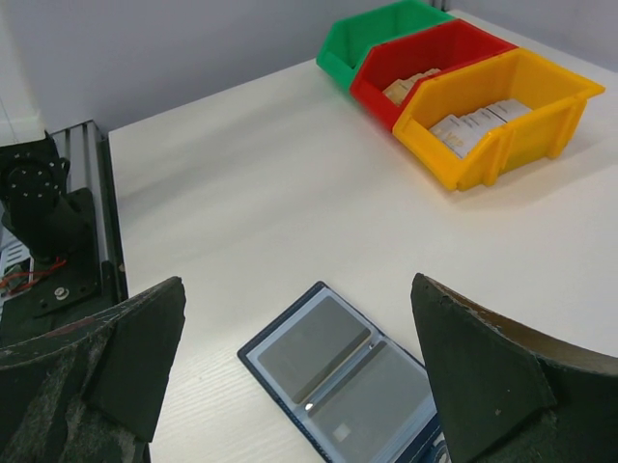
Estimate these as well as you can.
Query: What's the depth of the spot at x=466, y=408 in this frame (metres)? No need to be exact.
Result: Looks like 0.10 metres.
Query: Judge whether the spot at x=276, y=201 lies more than 1 metre away from the camera. True or false?
Result: False
Query: Is the distance from the camera to the spot at x=563, y=94 smaller than the distance from the camera to the spot at x=86, y=41? True or false?
Result: True
Query: Determine the distance from the spot at x=449, y=405 to the spot at x=86, y=41. [metres] No need to be exact.
Result: That's roughly 0.71 metres.
Query: camera to the spot at x=449, y=405 distance pls
[metres] No need to be exact.
Result: The spot at x=449, y=405 sits about 0.11 metres away.
